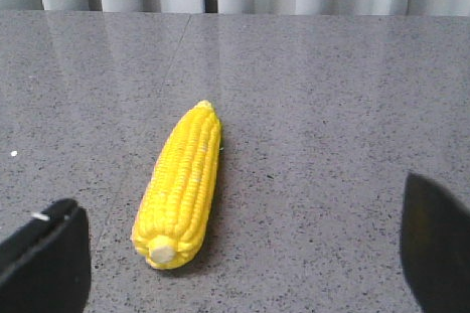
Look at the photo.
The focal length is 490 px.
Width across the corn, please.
approximately 4.5 centimetres

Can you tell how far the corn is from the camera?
approximately 31.4 centimetres

